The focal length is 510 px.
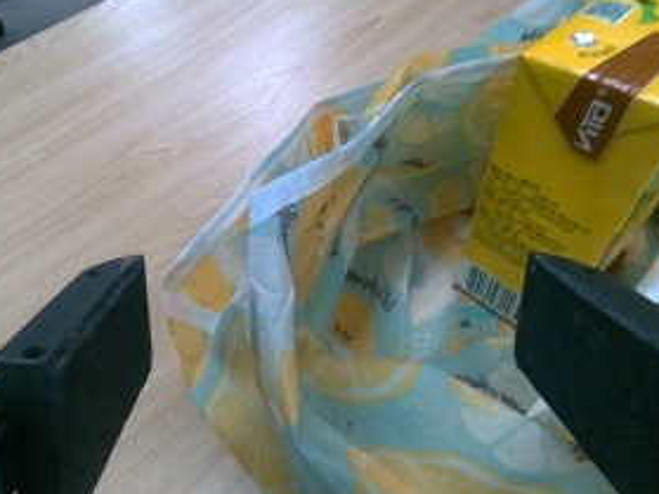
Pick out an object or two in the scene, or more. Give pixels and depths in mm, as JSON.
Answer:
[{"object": "carton", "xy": [596, 124], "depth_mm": 131}]

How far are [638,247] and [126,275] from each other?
0.677ft

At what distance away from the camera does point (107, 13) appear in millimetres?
380

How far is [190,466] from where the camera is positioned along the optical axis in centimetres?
17.8

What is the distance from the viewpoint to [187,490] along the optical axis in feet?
0.57

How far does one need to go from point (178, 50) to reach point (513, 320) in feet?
0.90

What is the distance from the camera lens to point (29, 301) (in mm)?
223

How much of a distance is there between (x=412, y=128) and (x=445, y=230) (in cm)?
6.1

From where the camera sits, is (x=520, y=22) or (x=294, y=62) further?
(x=294, y=62)

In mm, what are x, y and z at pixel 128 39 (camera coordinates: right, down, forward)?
(-144, -149, 355)

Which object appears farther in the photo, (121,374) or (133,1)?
(133,1)

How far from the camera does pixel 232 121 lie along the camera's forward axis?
0.29 meters

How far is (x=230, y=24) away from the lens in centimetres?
35.6

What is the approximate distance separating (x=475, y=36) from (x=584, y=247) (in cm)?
21.6

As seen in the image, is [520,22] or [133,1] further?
[133,1]

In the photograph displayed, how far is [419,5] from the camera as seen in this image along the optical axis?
0.35 metres

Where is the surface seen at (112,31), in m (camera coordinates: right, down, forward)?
(-0.159, -0.157, 0.363)

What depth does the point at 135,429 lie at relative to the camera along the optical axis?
18.6cm
